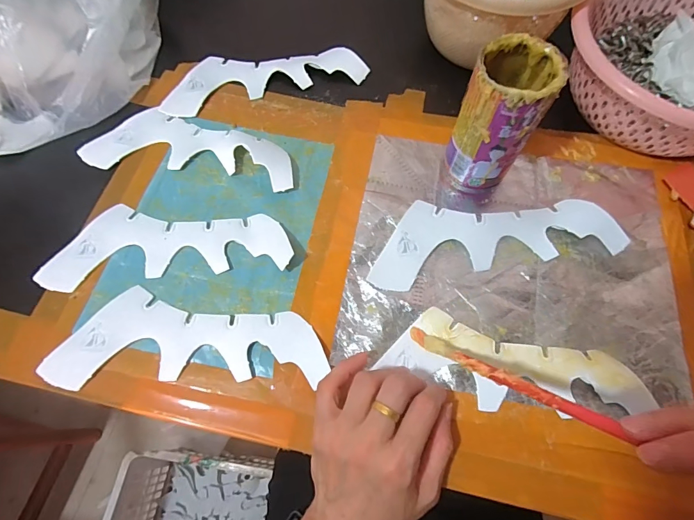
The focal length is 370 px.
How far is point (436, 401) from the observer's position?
26.0cm

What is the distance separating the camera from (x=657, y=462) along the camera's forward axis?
6.83 inches

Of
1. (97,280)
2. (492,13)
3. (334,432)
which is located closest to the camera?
(334,432)

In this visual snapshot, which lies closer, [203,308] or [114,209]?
[203,308]

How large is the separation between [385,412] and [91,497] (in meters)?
1.054

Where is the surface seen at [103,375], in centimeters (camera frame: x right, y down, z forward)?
(-19.2, 9.1, 29.5)

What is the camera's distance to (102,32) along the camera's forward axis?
0.370 m

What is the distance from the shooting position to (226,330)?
30.6 centimetres

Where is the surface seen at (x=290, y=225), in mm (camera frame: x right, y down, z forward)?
(-53, -33, 354)

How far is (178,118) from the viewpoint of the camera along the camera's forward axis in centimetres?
39.9

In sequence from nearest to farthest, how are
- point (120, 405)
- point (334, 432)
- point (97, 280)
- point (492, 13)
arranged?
point (334, 432) < point (120, 405) < point (97, 280) < point (492, 13)

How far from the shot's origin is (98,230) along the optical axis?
34.2cm

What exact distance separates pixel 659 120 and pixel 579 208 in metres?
0.102

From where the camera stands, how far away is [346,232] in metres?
0.349

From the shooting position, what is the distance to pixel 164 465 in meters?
0.866

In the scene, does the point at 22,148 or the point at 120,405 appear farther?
the point at 22,148

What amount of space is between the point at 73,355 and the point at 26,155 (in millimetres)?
223

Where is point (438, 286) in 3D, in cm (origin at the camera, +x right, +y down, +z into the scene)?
(8.3, 2.4, 33.5)

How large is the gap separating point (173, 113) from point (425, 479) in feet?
1.367

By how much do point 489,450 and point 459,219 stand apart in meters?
0.197

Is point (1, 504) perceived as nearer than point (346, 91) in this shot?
No

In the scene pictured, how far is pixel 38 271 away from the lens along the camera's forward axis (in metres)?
0.326

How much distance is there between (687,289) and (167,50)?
2.006ft
